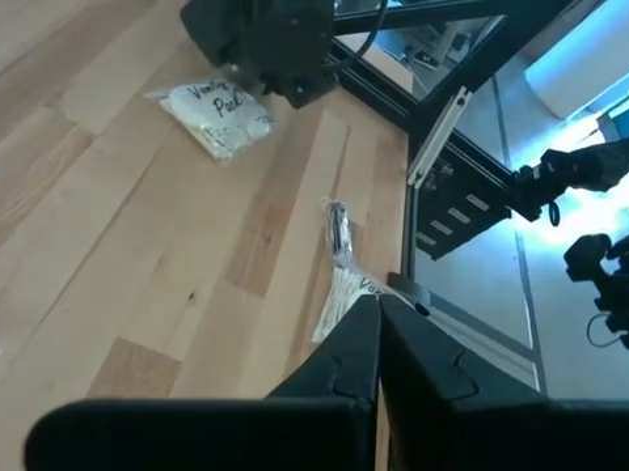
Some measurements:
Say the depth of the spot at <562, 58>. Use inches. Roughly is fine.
145 inches.
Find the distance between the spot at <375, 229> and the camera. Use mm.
485 millimeters.
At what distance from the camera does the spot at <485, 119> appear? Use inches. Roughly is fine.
122 inches.
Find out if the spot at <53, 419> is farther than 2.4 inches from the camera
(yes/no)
No.
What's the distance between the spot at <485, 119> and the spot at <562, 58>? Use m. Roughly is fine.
1.34 meters.
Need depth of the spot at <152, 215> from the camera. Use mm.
348 millimeters.
